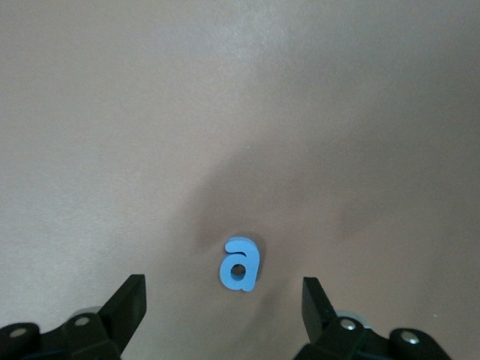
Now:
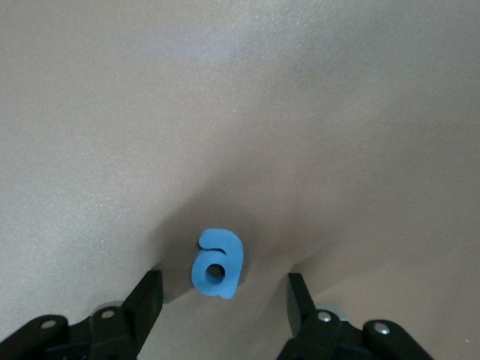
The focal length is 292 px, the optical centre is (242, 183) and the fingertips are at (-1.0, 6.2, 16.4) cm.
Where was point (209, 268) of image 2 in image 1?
[233, 268]
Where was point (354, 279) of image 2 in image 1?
[350, 274]
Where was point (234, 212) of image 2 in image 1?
[250, 221]
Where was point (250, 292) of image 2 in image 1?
[266, 285]
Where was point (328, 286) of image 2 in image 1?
[330, 279]
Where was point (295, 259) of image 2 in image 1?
[302, 258]
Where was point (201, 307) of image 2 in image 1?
[227, 299]
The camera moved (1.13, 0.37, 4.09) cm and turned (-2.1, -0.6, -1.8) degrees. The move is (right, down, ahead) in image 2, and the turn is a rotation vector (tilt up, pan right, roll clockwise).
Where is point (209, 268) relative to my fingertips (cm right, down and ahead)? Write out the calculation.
Same point in image 1: (233, 268)
Lens distortion: small
With the camera's turn undone = (233, 268) rotated by (2.1, 0.6, 1.8) degrees = (234, 256)
Parallax in x = 234 − 209 = 25 px
Pixels from centre = 234 − 242 = -8 px
Depth = (focal length × move right − pixels from centre × move ahead) / parallax = (292 × 1.13 − (-8) × 4.09) / 25 = (329.96 − (-32.72)) / 25 = 362.68 / 25 = 14.5 cm
Right of the camera = (x − centre x) × depth / focal length = (209 − 242) × 14.5 / 292 = -1.6 cm
Down from the camera = (y − centre y) × depth / focal length = (268 − 183) × 14.5 / 292 = 4.2 cm
Offset = (right, down, depth) − fingertips = (-1.6, 4.2, 14.5) − (-1.0, 6.2, 16.4) = (-0.6, -2.0, -1.9) cm
Between the fingers? no
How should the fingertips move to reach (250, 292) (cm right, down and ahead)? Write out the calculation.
Same point in image 1: (266, 285)
Lens distortion: small
With the camera's turn undone = (266, 285) rotated by (2.1, 0.6, 1.8) degrees = (266, 274)
Parallax in y = 274 − 292 = -18 px
Pixels from centre = 274 − 183 = 91 px
Depth = (focal length × move down − pixels from centre × move ahead) / parallax = (292 × 0.37 − 91 × 4.09) / (-18) = (108.04 − 372.19) / (-18) = -264.15 / (-18) = 14.7 cm
Right of the camera = (x − centre x) × depth / focal length = (250 − 242) × 14.7 / 292 = 0.4 cm
Down from the camera = (y − centre y) × depth / focal length = (292 − 183) × 14.7 / 292 = 5.5 cm
Offset = (right, down, depth) − fingertips = (0.4, 5.5, 14.7) − (-1.0, 6.2, 16.4) = (1.4, -0.7, -1.7) cm
Between the fingers? yes
